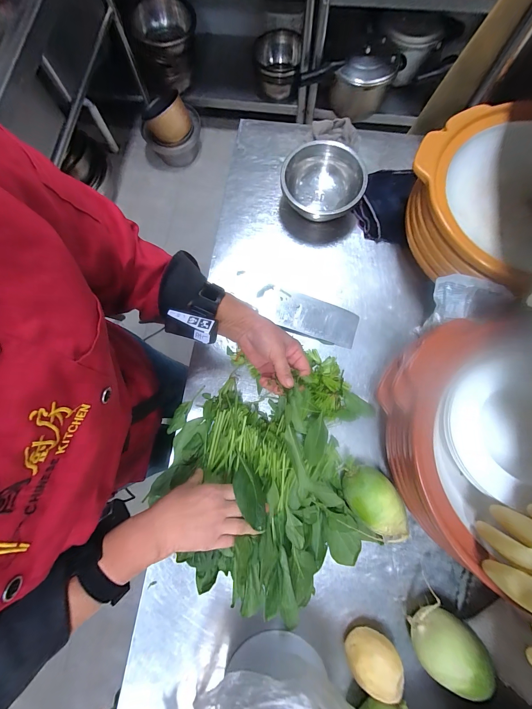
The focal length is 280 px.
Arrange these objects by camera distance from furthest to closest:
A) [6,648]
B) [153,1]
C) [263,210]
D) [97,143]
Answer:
[97,143], [153,1], [263,210], [6,648]

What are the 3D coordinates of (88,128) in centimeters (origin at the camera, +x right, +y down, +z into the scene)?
(-100.7, -128.5, 157.3)

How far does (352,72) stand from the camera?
4.279 feet

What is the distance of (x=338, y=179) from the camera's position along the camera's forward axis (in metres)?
0.605

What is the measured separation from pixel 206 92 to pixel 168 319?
178.4 cm

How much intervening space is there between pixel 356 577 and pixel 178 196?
76.11 inches

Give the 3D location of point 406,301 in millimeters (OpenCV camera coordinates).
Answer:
(301, -112, 592)

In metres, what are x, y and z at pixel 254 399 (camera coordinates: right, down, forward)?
(-0.024, 0.091, 0.556)

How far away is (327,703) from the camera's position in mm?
337

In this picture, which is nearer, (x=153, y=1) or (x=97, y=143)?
(x=153, y=1)

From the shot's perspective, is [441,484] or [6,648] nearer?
[6,648]

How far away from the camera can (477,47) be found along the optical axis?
1.757ft

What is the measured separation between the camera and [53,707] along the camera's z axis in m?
1.159

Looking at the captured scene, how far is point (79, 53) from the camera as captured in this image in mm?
1220

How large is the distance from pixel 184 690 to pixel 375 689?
0.305 m

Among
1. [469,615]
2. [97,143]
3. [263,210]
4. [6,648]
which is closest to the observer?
[6,648]

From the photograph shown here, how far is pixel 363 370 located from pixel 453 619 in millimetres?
410

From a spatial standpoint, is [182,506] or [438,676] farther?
[438,676]

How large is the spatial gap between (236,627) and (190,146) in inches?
78.73

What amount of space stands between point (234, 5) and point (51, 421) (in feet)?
7.510

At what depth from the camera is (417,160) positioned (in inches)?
18.80

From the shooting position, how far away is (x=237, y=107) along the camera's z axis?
1.542 metres

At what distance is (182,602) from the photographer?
47.9 centimetres
